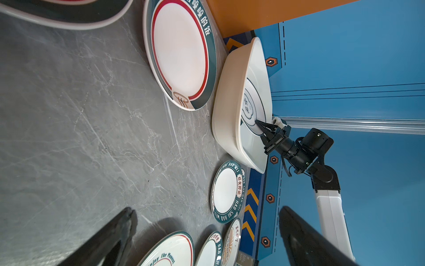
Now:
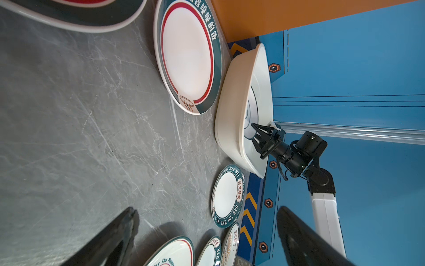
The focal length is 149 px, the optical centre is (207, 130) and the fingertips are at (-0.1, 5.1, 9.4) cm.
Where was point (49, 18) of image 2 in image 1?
[36, 17]
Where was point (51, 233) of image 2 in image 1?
[47, 229]
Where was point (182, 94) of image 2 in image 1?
[176, 90]
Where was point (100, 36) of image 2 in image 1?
[88, 34]
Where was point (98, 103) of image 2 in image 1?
[89, 101]
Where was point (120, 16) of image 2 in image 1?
[108, 13]
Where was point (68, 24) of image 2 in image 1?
[55, 22]
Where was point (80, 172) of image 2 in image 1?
[74, 169]
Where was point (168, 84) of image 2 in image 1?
[160, 81]
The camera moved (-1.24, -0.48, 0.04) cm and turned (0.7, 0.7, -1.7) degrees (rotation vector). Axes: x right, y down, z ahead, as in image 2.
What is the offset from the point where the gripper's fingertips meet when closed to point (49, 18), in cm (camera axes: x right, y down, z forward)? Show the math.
In image 1: (36, 17)
Lens distortion: small, but non-square pixels can throw off triangulation
Depth ≈ 11.3 cm
Right of the camera ≈ -12.0 cm
Down from the camera ≈ -7.9 cm
Offset = (right, down, depth) - fingertips = (-12.0, -7.9, 11.3) - (-0.1, 5.1, 9.4) = (-11.9, -13.0, 1.9) cm
Would closing now pinch that exact spot? no
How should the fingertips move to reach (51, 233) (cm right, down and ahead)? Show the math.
In image 1: (47, 229)
Lens distortion: small
Without the rotation = (47, 229) rotated by (-0.7, -0.7, 1.7) degrees = (39, 228)
Parallax in x = 39 - 51 = -12 px
Pixels from centre = 39 - 207 = -168 px
Depth = (focal length × move right - pixels from centre × move ahead) / parallax = (149 × (-1.24) - (-168) × 0.04) / (-12) = (-184.76 - (-6.72)) / (-12) = -178.04 / (-12) = 14.8 cm
Right of the camera ≈ -15.5 cm
Down from the camera ≈ 9.6 cm
Offset = (right, down, depth) - fingertips = (-15.5, 9.6, 14.8) - (-0.1, 5.1, 9.4) = (-15.4, 4.5, 5.4) cm
Would closing now pinch that exact spot? no
